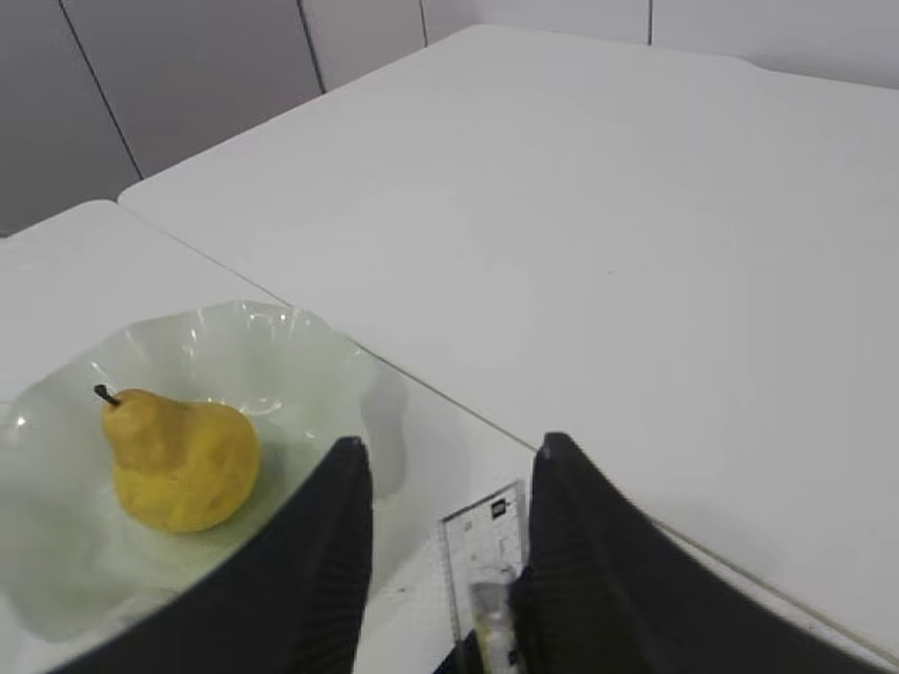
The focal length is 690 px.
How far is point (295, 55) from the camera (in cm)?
149.1
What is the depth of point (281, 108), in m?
1.514
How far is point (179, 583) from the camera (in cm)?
36.7
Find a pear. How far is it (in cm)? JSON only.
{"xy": [181, 455], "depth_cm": 35.6}
